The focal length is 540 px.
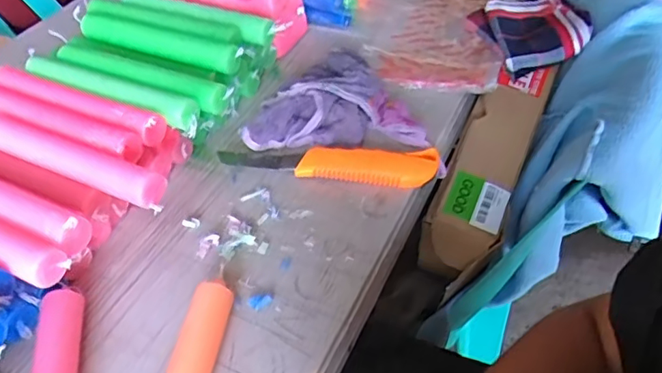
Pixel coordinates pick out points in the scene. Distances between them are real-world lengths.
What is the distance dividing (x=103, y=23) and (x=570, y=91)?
50.9 cm

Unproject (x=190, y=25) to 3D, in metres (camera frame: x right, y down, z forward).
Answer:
(-0.144, -0.165, 0.561)

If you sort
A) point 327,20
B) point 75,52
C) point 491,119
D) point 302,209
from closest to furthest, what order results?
point 302,209 → point 75,52 → point 491,119 → point 327,20

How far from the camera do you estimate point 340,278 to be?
1.427ft

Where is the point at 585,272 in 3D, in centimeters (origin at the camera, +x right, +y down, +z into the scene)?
(59.5, 20.2, 127.5)

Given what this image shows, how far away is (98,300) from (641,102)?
1.652ft

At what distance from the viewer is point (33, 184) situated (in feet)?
1.51

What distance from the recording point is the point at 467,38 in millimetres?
636

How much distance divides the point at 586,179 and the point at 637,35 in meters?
0.21

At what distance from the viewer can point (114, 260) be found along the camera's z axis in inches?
17.76

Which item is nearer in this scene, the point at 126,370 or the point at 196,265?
the point at 126,370

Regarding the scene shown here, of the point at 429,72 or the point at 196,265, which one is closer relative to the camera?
the point at 196,265

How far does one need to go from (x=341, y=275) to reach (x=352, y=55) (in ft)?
0.87

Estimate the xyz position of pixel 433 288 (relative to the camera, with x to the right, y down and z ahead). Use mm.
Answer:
(134, 134, 713)

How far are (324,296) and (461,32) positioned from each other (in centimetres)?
38.4

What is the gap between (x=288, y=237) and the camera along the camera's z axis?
45.9 centimetres

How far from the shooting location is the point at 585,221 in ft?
1.97

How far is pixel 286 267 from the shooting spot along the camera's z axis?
44.1cm

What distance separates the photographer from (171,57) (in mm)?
557

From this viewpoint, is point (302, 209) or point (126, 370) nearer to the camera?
point (126, 370)

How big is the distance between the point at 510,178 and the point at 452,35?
185mm

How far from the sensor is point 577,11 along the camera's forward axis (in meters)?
0.63

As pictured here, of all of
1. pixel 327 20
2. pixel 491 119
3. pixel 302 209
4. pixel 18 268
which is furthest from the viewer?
pixel 327 20
